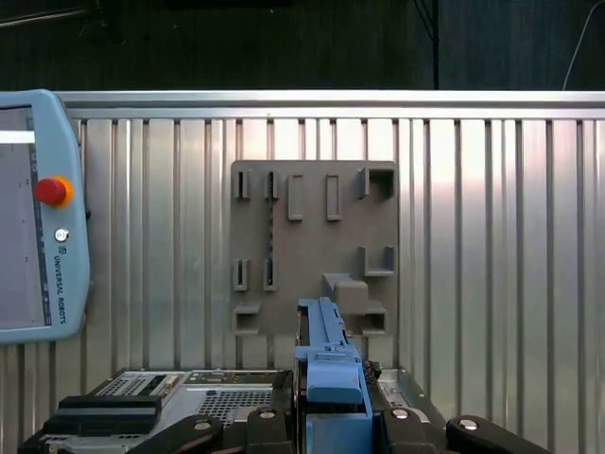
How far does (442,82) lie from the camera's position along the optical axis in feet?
4.198

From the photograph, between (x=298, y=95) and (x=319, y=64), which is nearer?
(x=298, y=95)

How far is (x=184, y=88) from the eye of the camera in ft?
4.200

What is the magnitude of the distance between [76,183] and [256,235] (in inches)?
8.53

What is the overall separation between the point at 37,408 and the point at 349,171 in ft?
1.621

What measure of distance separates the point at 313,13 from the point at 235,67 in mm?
326

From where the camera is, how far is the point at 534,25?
50.68 inches

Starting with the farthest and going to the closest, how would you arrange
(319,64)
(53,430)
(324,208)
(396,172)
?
(319,64)
(324,208)
(396,172)
(53,430)

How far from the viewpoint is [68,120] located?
1.436ft

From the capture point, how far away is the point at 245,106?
1.562ft

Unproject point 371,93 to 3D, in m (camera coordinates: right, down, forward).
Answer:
(0.087, -0.175, 0.473)

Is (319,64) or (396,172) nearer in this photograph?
(396,172)

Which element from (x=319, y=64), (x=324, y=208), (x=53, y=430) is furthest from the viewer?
(x=319, y=64)

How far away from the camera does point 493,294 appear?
474 mm

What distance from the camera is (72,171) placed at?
42.8 cm

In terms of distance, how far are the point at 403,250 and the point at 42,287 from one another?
43.8 centimetres

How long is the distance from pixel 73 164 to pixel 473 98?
492 mm

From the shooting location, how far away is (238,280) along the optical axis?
0.445 meters

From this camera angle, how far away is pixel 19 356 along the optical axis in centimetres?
46.9

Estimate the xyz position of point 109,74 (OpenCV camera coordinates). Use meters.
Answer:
(-0.670, -0.544, 1.282)

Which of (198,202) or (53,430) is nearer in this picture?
(53,430)

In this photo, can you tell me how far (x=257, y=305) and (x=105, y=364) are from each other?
0.698 feet

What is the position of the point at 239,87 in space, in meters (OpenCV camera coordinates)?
(-0.216, -0.493, 1.279)
